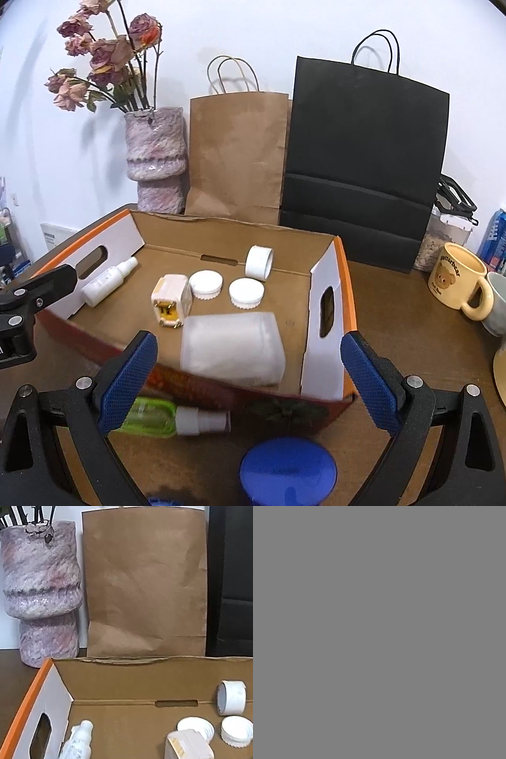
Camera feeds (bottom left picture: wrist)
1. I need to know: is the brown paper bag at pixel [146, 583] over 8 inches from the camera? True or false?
True
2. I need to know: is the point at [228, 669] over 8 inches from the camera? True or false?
True
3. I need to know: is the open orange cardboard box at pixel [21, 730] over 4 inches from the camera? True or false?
True
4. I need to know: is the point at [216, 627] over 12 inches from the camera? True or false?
True
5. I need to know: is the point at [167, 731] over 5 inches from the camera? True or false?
True
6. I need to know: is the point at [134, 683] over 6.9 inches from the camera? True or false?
True
